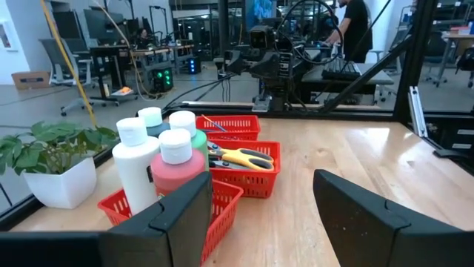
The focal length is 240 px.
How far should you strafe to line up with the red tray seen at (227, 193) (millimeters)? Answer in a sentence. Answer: To be in line with the red tray seen at (227, 193), the fingertips should slide 26 mm left.
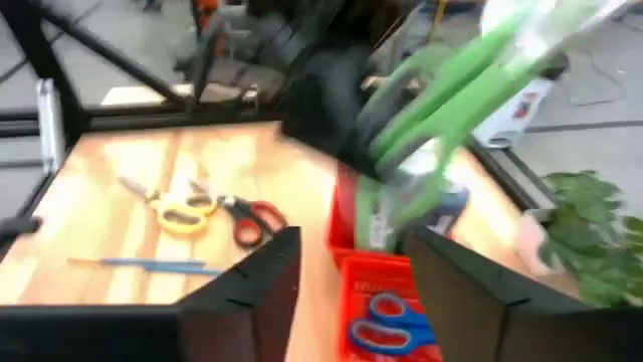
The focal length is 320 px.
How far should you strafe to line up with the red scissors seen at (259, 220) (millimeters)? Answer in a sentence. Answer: To be in line with the red scissors seen at (259, 220), the fingertips should slide 101 mm left.
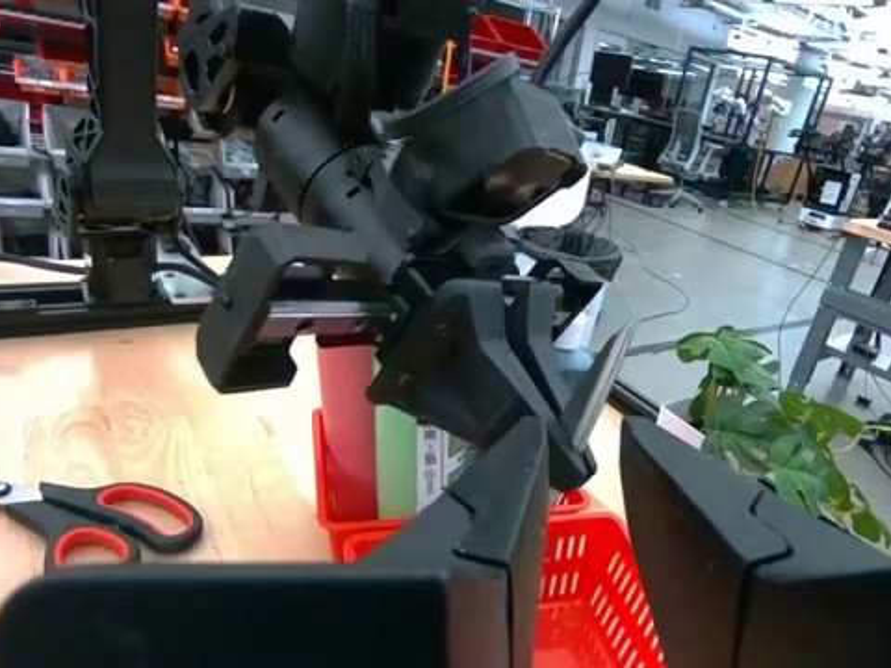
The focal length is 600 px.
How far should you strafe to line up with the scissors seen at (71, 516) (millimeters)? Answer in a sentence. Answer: To be in line with the scissors seen at (71, 516), the fingertips should slide 264 mm left.
